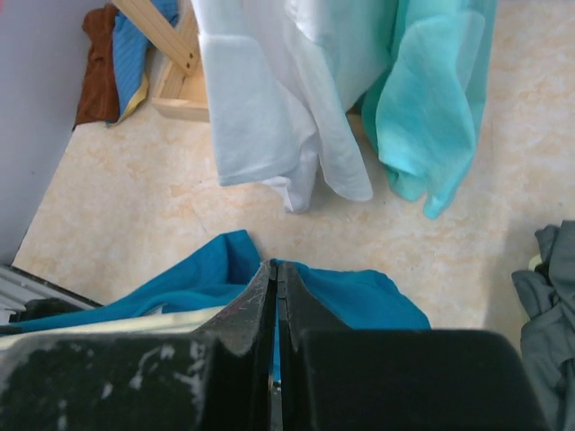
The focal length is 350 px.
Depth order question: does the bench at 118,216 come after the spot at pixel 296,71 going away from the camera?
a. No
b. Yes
b.
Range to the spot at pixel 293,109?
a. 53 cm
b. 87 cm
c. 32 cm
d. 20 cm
c.
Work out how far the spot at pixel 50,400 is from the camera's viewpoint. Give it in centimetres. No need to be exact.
3 cm.
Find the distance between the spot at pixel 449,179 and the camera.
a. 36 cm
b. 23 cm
b.
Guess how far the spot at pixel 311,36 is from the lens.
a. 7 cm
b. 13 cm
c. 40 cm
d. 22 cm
d.
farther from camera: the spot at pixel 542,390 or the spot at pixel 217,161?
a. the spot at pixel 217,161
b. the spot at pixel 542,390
b.
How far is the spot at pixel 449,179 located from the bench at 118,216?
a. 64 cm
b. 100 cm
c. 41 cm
a.
